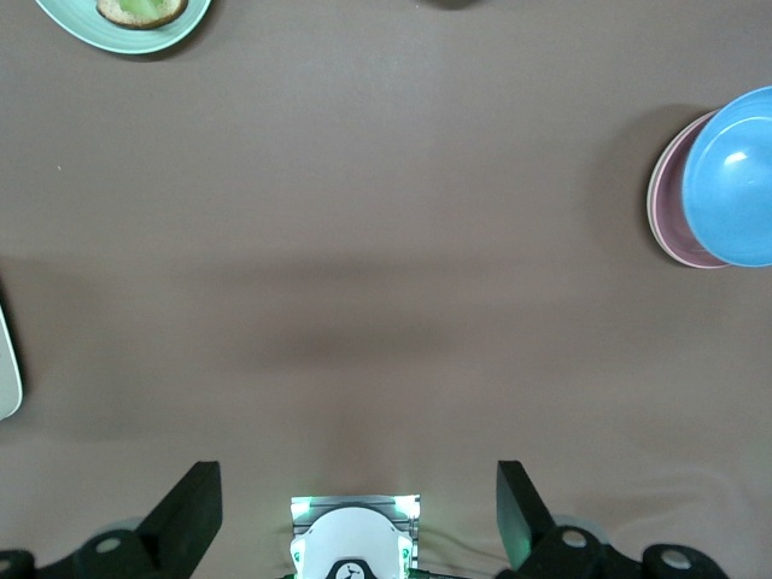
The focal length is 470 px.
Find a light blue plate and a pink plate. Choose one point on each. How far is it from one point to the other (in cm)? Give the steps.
Light blue plate: at (727, 171), depth ≈ 58.2 cm
Pink plate: at (671, 229), depth ≈ 59.5 cm
Offset across the image ≈ 9.6 cm
Depth offset = 59.5 - 58.2 = 1.3 cm
Straight-line distance = sqrt(offset across the image^2 + depth offset^2) = sqrt(9.6^2 + 1.3^2) = 9.7 cm
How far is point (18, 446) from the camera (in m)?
0.648
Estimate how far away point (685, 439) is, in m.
0.714
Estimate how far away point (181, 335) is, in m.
0.611
